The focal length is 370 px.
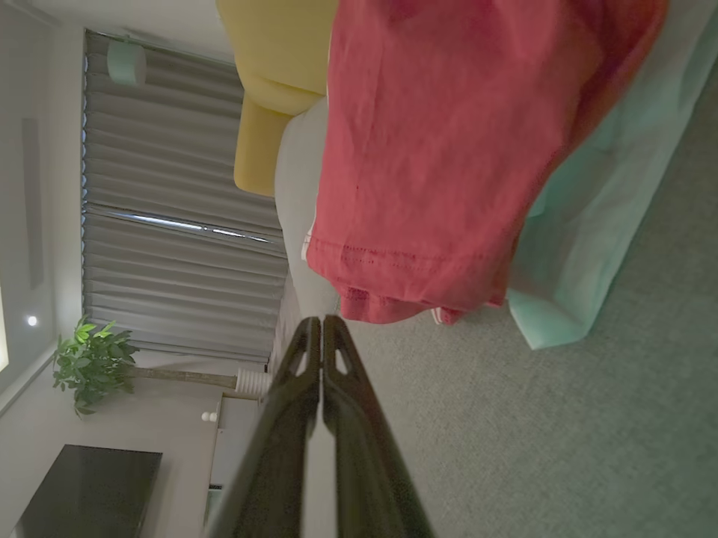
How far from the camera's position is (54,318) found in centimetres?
340.8

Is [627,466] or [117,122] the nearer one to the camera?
[627,466]

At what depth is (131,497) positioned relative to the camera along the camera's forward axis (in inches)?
85.18

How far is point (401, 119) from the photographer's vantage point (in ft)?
0.508

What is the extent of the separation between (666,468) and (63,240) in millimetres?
4310

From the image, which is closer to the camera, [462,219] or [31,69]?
[462,219]

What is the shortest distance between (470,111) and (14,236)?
3864 mm

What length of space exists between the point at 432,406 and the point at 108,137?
3.935m

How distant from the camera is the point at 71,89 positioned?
293.6 centimetres

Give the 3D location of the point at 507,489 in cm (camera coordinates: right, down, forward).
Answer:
(6.1, 9.0, 14.9)

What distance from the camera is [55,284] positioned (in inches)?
131.77

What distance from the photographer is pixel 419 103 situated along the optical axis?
150 mm

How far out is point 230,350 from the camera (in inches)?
157.61

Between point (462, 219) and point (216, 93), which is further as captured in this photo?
point (216, 93)

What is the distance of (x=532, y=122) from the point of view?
118 millimetres

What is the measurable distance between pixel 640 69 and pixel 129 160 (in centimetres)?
391.8

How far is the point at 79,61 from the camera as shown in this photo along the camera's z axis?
9.491ft

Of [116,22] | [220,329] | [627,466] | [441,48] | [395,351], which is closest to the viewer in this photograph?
[627,466]

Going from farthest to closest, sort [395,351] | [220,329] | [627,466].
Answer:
[220,329], [395,351], [627,466]

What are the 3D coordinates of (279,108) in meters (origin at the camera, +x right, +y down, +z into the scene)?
(-0.456, -0.909, 2.123)

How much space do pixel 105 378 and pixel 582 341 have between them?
12.028 feet

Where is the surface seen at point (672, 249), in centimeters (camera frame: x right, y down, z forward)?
(9.2, -0.6, 11.7)

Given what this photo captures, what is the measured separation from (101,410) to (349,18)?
12.135ft
